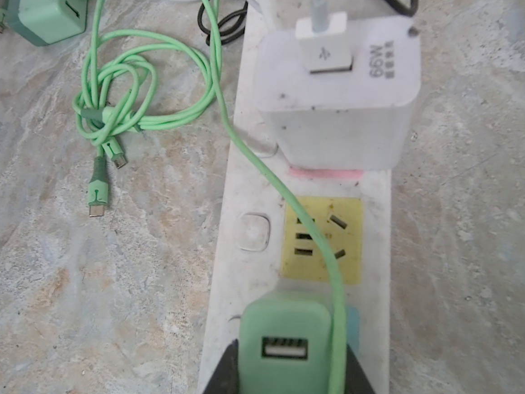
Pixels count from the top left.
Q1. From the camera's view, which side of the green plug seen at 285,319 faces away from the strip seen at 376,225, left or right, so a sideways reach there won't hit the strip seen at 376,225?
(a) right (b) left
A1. b

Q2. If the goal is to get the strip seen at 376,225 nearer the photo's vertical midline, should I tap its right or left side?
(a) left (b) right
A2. b

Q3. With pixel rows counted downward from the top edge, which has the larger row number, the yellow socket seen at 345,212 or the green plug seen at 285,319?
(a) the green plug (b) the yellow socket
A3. a

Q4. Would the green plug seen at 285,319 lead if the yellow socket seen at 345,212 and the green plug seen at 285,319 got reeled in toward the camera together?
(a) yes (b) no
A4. a

